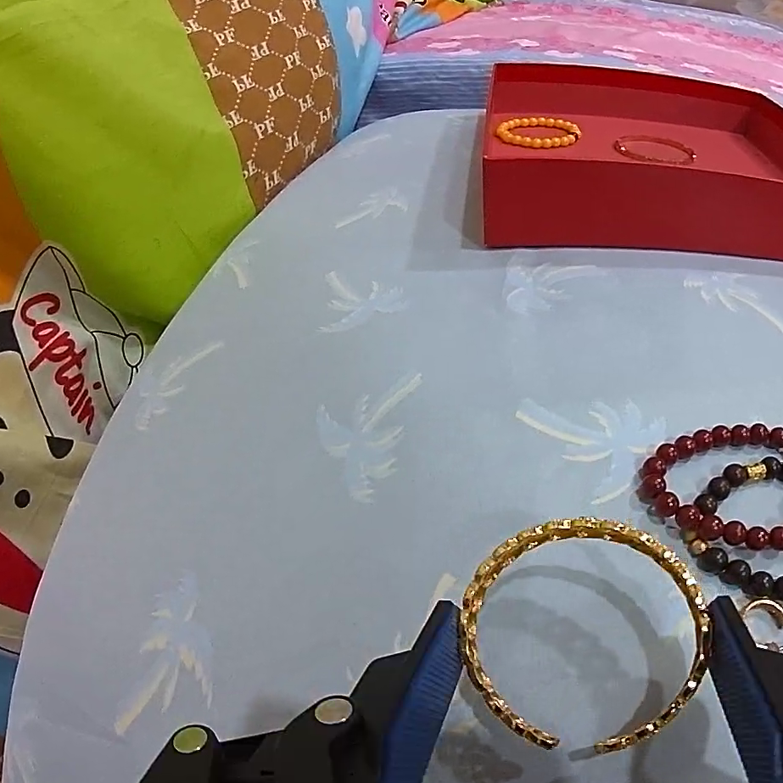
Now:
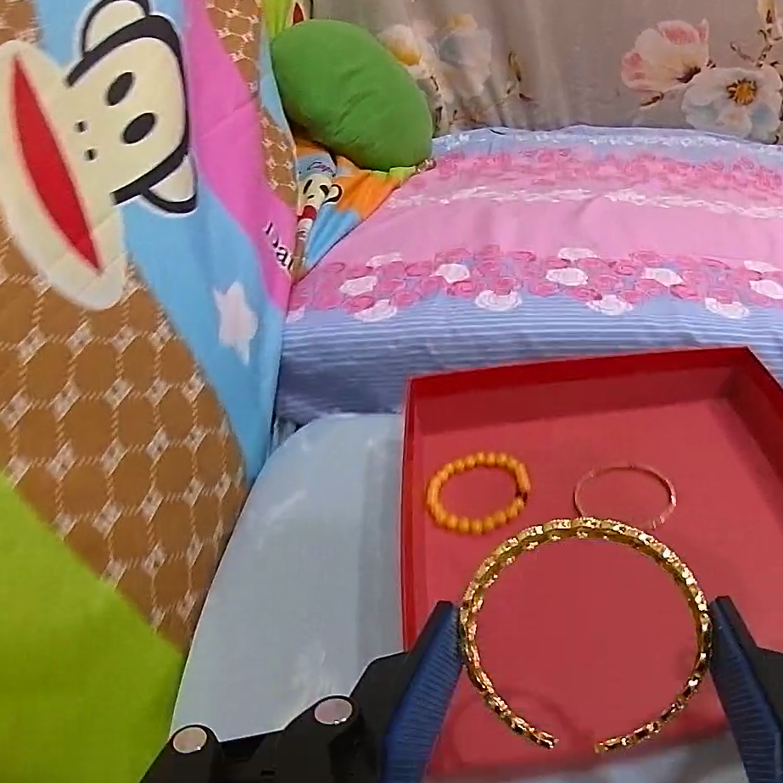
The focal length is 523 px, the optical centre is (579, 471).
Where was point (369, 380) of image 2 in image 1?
[447, 98]
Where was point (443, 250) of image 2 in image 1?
[516, 35]
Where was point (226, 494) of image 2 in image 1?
[325, 122]
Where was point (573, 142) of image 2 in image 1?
[629, 6]
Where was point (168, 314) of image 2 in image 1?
out of view
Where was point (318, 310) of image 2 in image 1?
[409, 52]
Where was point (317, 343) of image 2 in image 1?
[408, 65]
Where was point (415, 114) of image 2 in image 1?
out of view
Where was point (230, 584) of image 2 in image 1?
[315, 172]
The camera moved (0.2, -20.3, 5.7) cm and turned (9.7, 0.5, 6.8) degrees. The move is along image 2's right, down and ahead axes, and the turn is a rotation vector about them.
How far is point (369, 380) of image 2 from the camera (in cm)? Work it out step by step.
In image 1: (447, 98)
Lens distortion: too large to triangulate
Depth by eye ≈ 40.5 cm
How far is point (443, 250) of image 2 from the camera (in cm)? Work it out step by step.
In image 1: (516, 35)
Lens distortion: too large to triangulate
Depth by eye ≈ 48.5 cm
